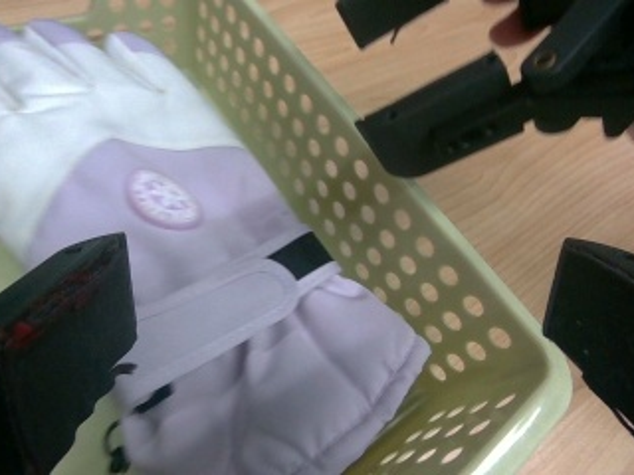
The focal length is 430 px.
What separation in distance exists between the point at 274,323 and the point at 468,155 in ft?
0.277

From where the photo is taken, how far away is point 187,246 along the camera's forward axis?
15.1cm

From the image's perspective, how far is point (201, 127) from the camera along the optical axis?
0.615ft

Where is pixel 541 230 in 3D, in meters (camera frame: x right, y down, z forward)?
(0.155, -0.005, 0.303)

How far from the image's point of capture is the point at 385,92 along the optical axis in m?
0.340

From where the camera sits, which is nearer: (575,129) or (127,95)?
(127,95)

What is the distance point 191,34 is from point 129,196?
0.168 metres

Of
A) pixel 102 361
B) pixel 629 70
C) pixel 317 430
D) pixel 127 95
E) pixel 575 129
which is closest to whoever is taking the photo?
pixel 102 361

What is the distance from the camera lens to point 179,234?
0.150 metres

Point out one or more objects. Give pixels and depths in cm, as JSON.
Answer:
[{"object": "pale green perforated basket", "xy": [474, 327], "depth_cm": 17.8}]

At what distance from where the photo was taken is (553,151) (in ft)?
1.164

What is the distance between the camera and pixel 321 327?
158mm

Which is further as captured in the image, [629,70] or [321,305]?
[321,305]

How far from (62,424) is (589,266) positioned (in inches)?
3.67

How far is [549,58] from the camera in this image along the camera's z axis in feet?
0.332

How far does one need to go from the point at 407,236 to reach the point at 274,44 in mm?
116

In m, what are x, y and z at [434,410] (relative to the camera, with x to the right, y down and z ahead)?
(0.052, 0.077, 0.193)

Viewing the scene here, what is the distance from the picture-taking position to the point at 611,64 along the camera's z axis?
3.93 inches
